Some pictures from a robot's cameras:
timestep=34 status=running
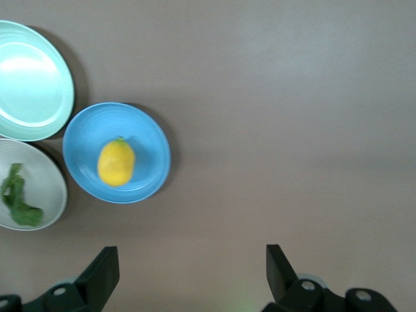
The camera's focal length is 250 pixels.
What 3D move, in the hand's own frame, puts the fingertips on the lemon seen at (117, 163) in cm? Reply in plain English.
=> It's 14.5 centimeters left, 1.9 centimeters up and 27.3 centimeters forward.
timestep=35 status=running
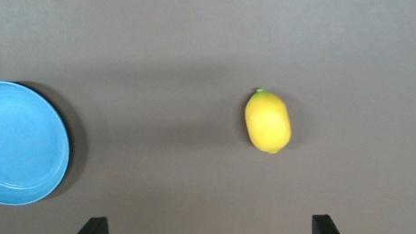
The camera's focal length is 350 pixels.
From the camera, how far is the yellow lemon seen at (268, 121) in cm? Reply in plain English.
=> Its depth is about 45.7 centimeters.
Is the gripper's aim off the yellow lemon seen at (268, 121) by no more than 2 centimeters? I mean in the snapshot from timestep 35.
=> Nope.
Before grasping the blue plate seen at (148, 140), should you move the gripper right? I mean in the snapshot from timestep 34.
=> Nope.
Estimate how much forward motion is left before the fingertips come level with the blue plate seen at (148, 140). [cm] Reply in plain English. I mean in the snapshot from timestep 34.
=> About 31.5 centimeters, forward only.
